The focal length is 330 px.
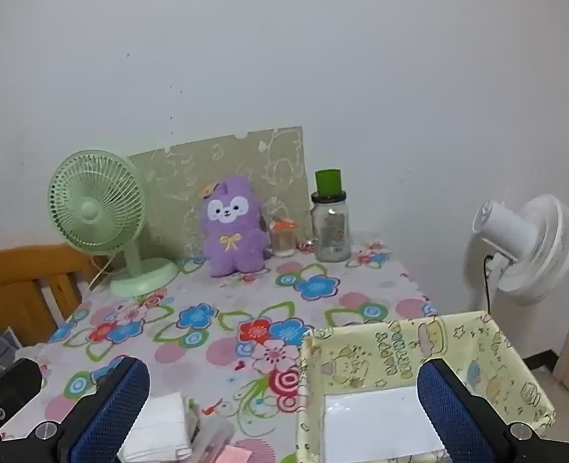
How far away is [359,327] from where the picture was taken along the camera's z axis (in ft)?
0.986

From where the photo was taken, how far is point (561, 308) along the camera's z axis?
0.934 meters

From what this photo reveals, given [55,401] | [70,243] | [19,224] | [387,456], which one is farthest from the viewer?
[19,224]

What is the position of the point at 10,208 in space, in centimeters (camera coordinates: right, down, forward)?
(-84.9, -10.2, 74.8)

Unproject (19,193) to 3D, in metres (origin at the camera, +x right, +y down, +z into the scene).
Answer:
(-0.796, -0.142, 0.738)

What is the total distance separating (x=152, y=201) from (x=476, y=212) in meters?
0.880

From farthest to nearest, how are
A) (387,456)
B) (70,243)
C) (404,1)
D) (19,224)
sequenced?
(19,224) > (404,1) > (70,243) > (387,456)

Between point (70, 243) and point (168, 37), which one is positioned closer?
point (70, 243)

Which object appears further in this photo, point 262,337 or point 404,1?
point 404,1

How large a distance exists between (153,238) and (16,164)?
517 mm

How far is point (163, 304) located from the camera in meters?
0.601

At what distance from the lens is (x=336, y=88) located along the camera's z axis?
2.336 ft

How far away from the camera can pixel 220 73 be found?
2.273 ft

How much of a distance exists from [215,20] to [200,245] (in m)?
0.572

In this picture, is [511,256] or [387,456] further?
[511,256]

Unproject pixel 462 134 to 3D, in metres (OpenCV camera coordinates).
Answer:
(0.467, -0.268, 0.744)

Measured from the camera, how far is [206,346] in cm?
46.0

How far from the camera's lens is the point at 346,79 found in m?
0.706

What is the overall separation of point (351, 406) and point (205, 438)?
0.158 m

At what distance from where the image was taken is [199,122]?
28.66 inches

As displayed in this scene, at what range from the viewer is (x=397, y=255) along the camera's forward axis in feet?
2.769

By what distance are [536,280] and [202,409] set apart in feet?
2.339

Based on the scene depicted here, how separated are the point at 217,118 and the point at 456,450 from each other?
2.512ft
